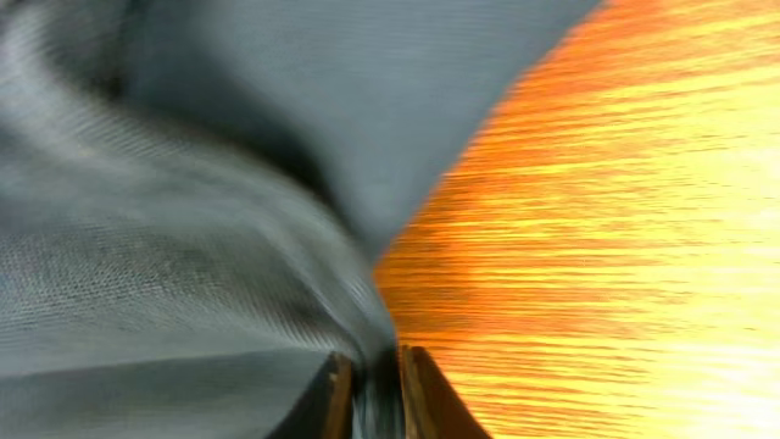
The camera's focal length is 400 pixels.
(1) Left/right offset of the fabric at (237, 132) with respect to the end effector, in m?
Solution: left: 0.048m
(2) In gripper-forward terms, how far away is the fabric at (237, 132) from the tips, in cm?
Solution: ~5.3cm
